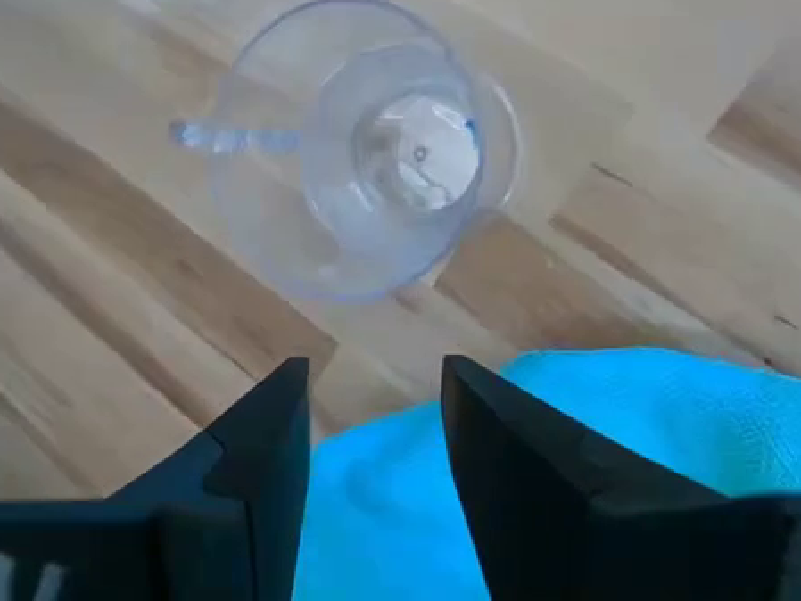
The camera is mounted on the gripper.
> How distant is the blue cloth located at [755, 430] from the gripper fingertips?
Something like 131 mm.
